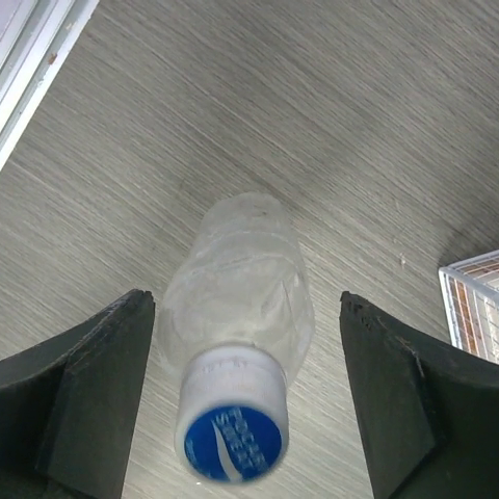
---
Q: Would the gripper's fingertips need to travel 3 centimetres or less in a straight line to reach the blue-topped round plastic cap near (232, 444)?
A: No.
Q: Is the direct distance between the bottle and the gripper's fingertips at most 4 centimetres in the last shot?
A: Yes.
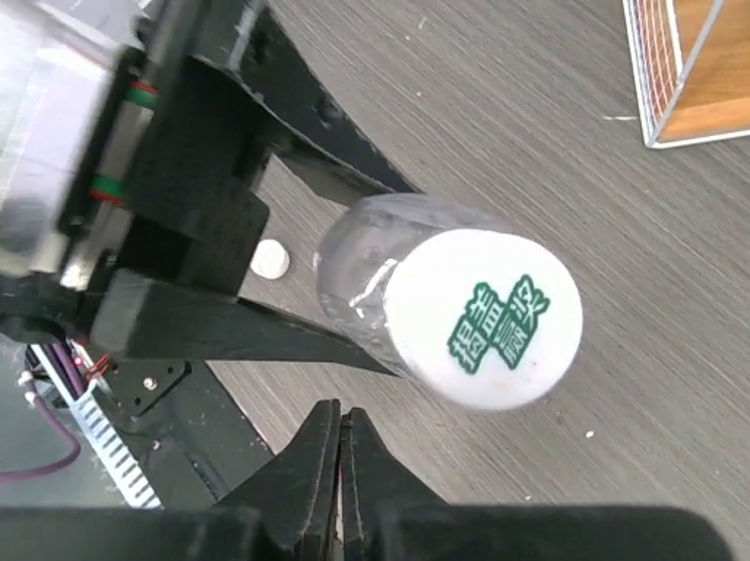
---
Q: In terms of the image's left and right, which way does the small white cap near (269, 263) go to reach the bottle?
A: Right.
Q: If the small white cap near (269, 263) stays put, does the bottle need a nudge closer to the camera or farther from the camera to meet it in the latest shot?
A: Farther.
